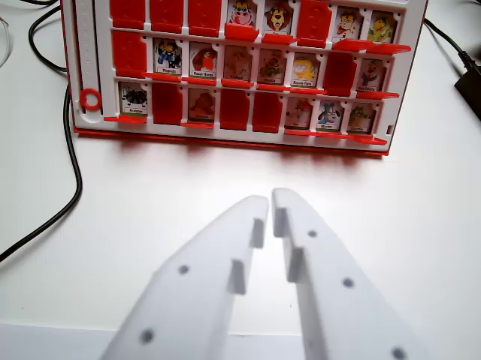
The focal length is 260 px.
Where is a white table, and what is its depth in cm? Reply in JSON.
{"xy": [391, 225], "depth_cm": 23.7}
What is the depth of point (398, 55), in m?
0.234
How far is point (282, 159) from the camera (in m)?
0.262
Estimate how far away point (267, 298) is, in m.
0.200
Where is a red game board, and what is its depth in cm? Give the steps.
Location: (240, 67)
Endpoints: (69, 77), (408, 77)
Size in pixels = 408 - 69 = 339 px
Actual size ≈ 30.6 cm
Depth = focal length · actual size / size in pixels = 260 · 30.6 / 339 = 23.5 cm
